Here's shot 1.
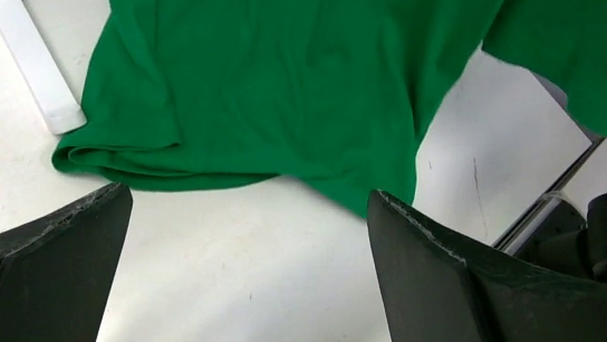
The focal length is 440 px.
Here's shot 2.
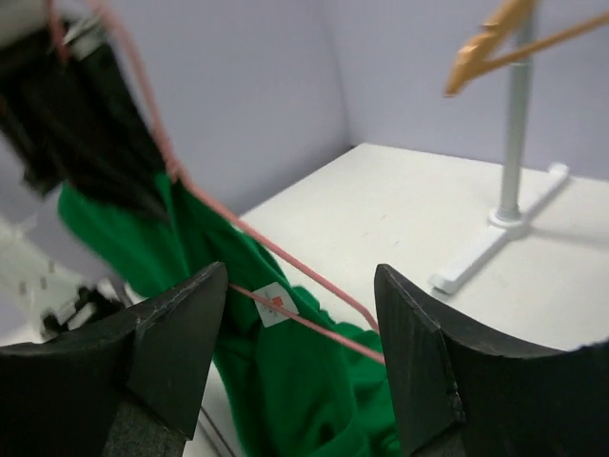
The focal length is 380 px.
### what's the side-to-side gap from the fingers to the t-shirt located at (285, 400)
Left 14 millimetres

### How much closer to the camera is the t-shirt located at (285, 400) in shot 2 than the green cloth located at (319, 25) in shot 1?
144 millimetres

